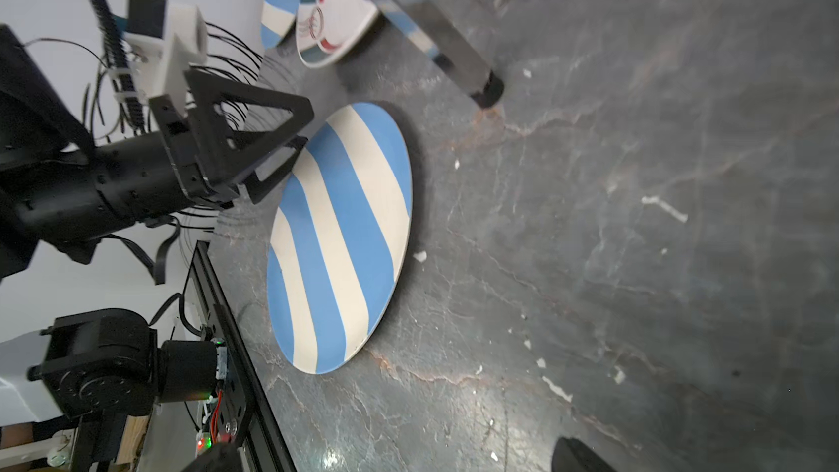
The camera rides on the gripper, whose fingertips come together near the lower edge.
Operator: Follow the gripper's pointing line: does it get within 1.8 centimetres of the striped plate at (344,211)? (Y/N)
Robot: N.
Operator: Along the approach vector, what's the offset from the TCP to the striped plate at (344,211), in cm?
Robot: 18.8 centimetres from the fingertips.
